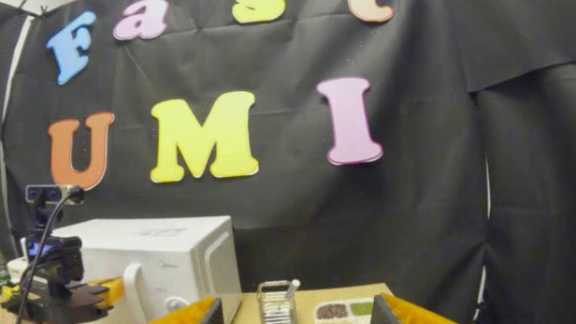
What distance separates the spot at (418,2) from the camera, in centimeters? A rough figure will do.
Somewhere near 90 cm.
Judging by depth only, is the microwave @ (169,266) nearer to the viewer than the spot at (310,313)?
yes
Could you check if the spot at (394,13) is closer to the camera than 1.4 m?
yes
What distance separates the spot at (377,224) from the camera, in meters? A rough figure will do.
Roughly 0.85 m.
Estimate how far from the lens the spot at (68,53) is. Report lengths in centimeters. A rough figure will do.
95 cm, roughly.
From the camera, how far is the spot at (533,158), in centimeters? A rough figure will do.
Estimated at 61 cm.
